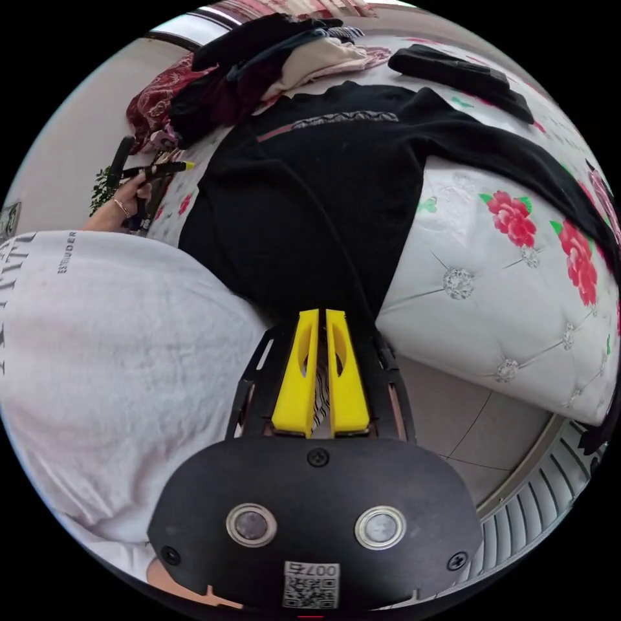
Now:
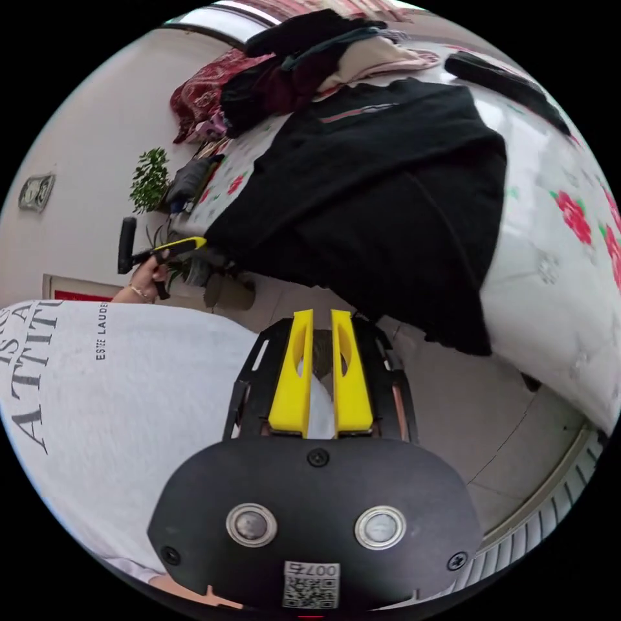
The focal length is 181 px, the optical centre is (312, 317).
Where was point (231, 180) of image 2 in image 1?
[181, 199]
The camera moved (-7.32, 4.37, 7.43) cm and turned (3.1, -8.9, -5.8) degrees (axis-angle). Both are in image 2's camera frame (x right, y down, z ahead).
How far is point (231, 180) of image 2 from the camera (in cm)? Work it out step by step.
Same point in image 1: (181, 199)
Lens distortion: too large to triangulate
Depth by eye ≈ 54.7 cm
